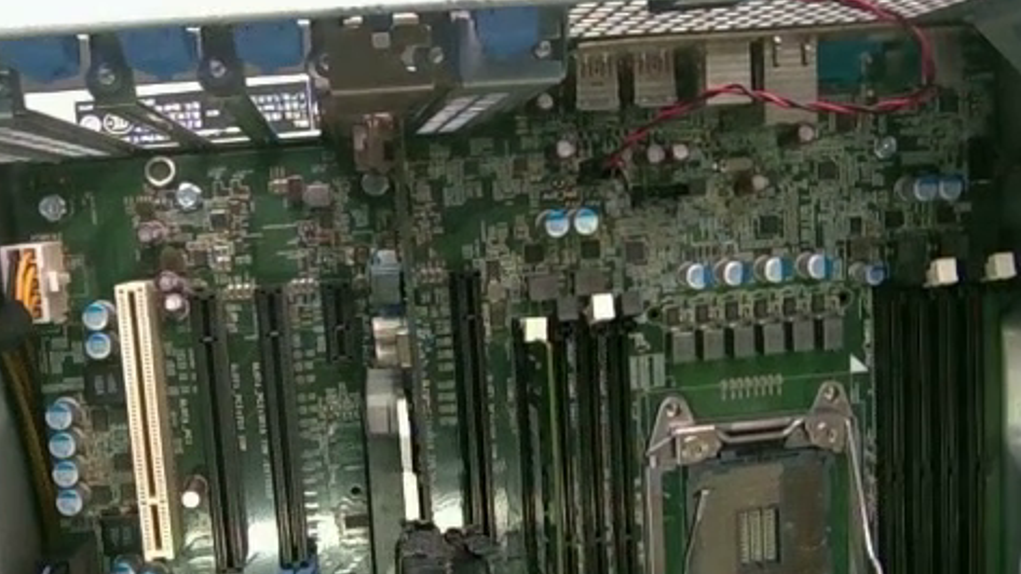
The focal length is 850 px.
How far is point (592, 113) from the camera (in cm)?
26.9
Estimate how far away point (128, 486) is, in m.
0.270
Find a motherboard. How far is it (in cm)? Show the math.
Position in the image: (506, 363)
Endpoints: (42, 375), (983, 375)
Size in pixels = 983 - 42 = 941 px
True size ≈ 31.2 cm
Depth = focal length · true size / size in pixels = 850 · 31.2 / 941 = 28.2 cm
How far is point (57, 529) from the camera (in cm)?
26.8
